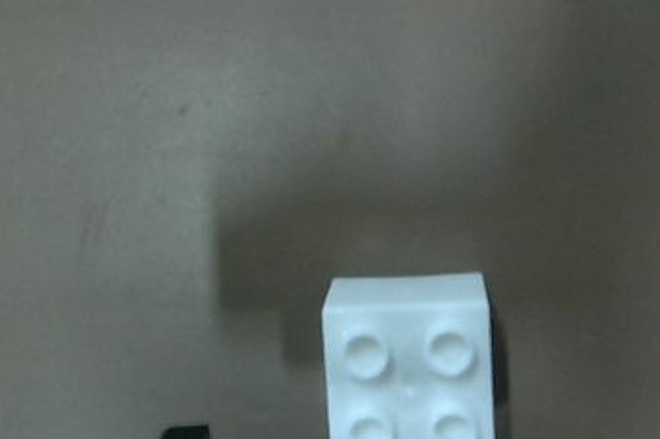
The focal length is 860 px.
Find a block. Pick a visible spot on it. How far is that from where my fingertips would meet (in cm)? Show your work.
Where the fingertips would meet: at (481, 432), depth ≈ 16.0 cm
Block: at (406, 342), depth ≈ 15.9 cm
Forward = object depth − fingertip depth = 15.9 − 16.0 = -0.1 cm
Right of the fingertips ≈ -1.4 cm
Down from the fingertips ≈ -1.7 cm
Distance = √(forward² + right² + down²) = √((-0.1)² + (-1.4)² + (-1.7)²) = 2.2 cm
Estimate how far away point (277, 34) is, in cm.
17.1
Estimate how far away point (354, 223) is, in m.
0.176
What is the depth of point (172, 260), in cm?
17.8
